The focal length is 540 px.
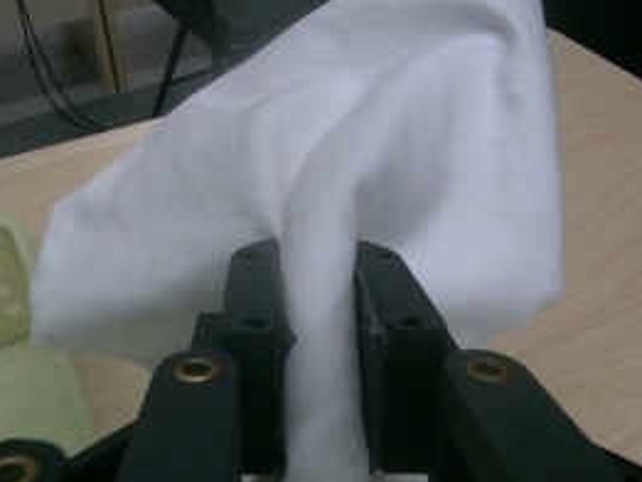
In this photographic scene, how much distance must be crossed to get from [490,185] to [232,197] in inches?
2.30

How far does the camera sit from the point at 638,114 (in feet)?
1.711

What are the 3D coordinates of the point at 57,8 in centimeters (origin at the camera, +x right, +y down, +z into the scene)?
(-72.0, -63.7, 139.4)

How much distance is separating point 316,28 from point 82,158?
1.044 feet

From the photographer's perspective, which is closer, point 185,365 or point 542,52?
point 185,365

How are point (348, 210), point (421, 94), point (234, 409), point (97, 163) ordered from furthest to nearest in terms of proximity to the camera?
point (97, 163) > point (421, 94) > point (348, 210) > point (234, 409)

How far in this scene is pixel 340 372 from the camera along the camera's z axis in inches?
3.43

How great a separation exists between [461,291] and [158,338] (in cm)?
7.8

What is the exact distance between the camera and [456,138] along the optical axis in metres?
0.127

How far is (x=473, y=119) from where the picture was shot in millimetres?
129

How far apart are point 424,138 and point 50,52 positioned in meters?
1.954

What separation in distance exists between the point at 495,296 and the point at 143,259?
0.081 metres

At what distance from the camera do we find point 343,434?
0.271ft

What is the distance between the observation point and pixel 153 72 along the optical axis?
169.9 centimetres

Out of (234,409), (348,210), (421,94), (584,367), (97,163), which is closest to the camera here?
(234,409)

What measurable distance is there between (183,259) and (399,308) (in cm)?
5.8

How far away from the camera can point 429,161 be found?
0.123 metres

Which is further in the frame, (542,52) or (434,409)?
(542,52)

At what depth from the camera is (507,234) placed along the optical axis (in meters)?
0.125

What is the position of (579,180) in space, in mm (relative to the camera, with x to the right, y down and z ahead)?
(203, -48, 448)

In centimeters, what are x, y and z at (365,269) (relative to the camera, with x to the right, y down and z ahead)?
(0.7, 0.5, 9.3)

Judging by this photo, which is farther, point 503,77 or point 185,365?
point 503,77

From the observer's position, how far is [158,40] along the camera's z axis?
6.022 ft
